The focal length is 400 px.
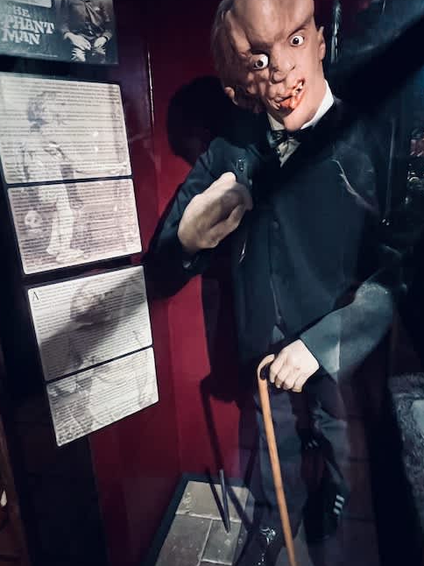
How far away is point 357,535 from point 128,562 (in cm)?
109

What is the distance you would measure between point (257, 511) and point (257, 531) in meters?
0.11

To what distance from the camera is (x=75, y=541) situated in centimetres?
184

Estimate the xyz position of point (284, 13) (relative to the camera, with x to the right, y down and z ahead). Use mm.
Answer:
(215, -803, 1097)

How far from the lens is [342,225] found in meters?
1.36

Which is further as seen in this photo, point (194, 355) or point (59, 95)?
point (194, 355)

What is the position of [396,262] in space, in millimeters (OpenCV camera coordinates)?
(631, -73, 1290)

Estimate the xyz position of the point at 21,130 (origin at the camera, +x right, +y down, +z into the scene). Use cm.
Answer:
(-56, -47, 125)

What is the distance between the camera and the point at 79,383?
5.17 ft

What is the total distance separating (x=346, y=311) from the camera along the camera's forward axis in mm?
1418

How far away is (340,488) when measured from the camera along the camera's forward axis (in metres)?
1.84

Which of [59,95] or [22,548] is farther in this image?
[22,548]

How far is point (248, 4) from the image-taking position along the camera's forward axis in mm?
1128

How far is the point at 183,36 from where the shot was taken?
4.98 ft

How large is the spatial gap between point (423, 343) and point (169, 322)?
1231 mm

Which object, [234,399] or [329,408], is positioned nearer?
[329,408]

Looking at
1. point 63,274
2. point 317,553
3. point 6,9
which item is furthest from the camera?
point 317,553

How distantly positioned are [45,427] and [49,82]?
115cm

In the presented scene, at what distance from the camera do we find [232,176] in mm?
1498

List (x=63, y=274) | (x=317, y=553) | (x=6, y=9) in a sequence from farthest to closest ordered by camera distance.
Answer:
(x=317, y=553), (x=63, y=274), (x=6, y=9)

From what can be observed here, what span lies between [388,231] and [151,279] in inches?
39.7

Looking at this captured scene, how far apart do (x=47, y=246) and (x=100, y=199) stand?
0.24 meters

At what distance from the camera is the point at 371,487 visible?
6.39ft
